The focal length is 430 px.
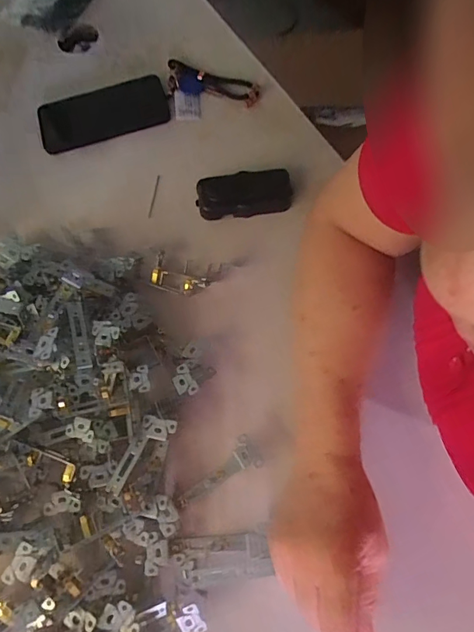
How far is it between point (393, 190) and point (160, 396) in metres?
0.285

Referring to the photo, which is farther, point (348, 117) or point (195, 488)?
point (348, 117)

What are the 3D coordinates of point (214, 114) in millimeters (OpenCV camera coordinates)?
(-29, -262, 554)

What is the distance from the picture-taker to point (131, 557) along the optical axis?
0.367 meters

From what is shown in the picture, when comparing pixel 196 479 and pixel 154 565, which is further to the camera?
pixel 196 479

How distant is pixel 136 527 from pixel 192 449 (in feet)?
0.267

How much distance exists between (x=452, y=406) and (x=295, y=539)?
0.507ft

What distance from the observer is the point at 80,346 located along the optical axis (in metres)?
0.403

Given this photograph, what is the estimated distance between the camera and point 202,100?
569mm

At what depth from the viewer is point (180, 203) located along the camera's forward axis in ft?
1.679

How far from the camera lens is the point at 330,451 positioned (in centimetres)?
35.4

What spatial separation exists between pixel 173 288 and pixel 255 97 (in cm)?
28.0

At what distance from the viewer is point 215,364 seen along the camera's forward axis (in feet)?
1.448

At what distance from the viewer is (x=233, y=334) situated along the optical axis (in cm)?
44.8

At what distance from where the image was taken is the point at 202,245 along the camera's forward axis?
0.489 meters

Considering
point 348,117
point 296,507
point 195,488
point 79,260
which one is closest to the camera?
point 296,507

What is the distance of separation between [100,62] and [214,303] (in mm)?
451

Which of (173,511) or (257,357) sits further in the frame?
(257,357)

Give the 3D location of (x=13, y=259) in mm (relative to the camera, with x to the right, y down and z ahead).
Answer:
(-233, -59, 443)

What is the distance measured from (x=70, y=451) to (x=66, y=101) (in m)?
0.453

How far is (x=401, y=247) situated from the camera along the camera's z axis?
410 millimetres

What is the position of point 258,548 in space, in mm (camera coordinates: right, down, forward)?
(19, 197, 361)

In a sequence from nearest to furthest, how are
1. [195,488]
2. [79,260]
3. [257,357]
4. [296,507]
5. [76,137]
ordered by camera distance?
[296,507] < [195,488] < [257,357] < [79,260] < [76,137]
